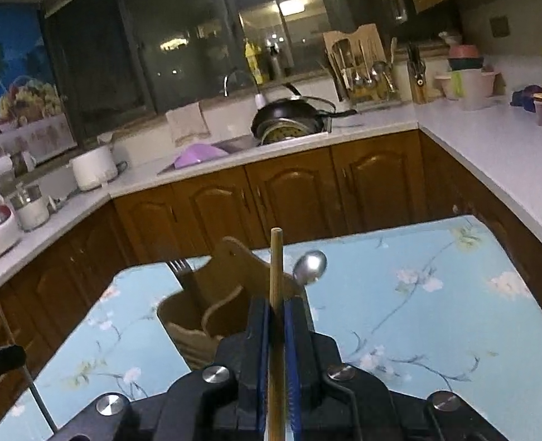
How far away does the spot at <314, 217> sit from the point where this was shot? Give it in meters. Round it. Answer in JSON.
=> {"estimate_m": 1.4}
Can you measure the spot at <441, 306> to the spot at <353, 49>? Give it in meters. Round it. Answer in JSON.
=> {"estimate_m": 1.4}
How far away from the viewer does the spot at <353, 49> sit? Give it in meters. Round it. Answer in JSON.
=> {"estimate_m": 1.4}
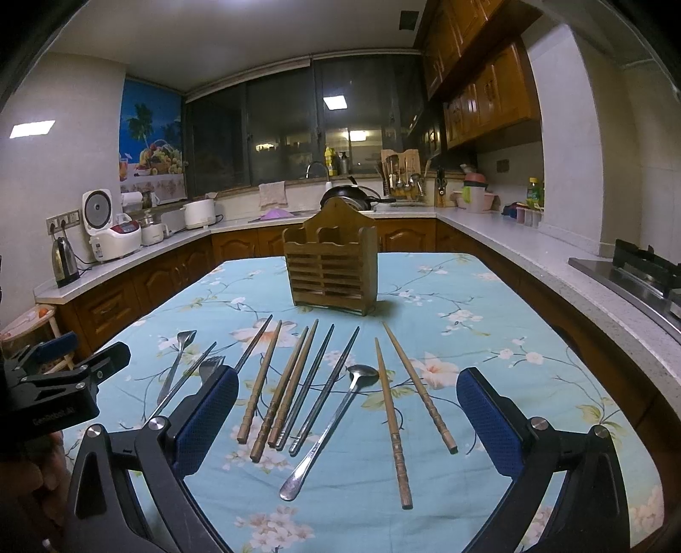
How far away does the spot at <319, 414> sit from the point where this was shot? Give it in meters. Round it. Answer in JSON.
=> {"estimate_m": 0.2}
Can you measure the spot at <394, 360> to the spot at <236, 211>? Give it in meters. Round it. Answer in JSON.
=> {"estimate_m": 2.1}
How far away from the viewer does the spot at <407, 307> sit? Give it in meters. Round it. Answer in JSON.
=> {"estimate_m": 0.4}
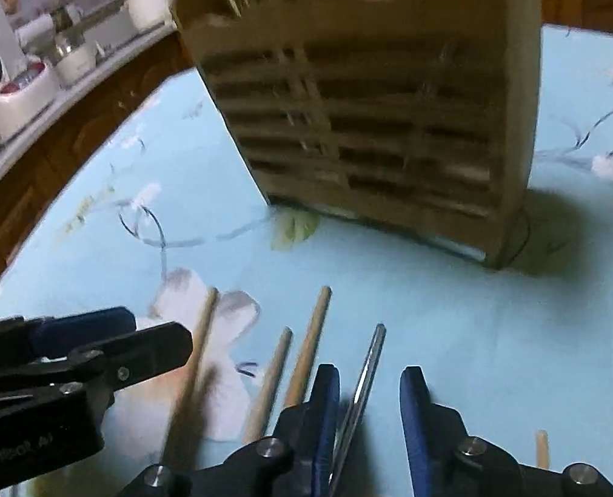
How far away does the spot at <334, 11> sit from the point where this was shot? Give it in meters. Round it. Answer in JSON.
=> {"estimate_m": 0.1}
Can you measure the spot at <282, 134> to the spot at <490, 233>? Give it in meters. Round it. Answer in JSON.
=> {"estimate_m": 0.1}
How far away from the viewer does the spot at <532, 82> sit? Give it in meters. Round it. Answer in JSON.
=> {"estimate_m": 0.1}
